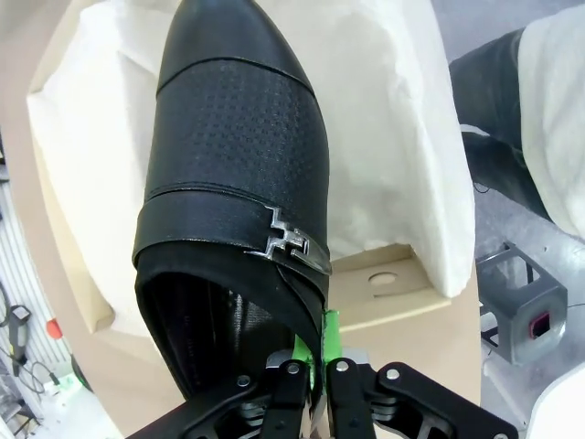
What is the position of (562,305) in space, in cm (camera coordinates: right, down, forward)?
(90.0, 26.2, 81.1)

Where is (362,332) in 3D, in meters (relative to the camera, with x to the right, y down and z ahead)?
(0.084, 0.124, 0.371)

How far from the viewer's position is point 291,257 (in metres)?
0.12

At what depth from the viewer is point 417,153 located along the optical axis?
21.5cm

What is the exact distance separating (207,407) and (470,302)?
36.3 centimetres

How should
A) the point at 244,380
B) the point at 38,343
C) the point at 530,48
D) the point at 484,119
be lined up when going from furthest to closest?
the point at 38,343 > the point at 484,119 > the point at 530,48 > the point at 244,380

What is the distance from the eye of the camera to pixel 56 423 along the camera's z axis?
17.37 inches

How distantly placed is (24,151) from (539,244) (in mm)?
1710

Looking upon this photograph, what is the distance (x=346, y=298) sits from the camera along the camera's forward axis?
0.29m

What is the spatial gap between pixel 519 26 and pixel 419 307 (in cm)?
162.6

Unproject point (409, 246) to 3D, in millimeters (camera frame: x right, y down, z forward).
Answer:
(126, 21, 339)

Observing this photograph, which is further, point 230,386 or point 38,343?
point 38,343

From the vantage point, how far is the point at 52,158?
13.41 inches

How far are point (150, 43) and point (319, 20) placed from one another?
139 mm

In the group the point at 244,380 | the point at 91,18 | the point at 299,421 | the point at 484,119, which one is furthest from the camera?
the point at 484,119

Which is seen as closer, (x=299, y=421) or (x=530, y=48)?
(x=299, y=421)

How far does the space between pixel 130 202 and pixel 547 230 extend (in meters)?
1.56

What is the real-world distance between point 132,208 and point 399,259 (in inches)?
10.54

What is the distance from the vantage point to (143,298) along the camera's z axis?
111 mm

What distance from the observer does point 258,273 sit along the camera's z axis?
0.11 metres

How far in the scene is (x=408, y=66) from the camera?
202 millimetres

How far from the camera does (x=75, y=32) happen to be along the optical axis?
0.24 meters

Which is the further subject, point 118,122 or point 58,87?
point 58,87
